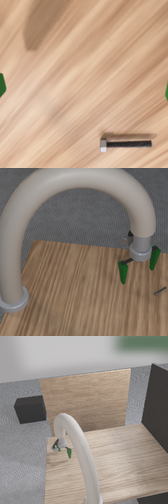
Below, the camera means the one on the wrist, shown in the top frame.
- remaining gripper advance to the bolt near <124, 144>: 15 millimeters
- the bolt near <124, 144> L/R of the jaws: right
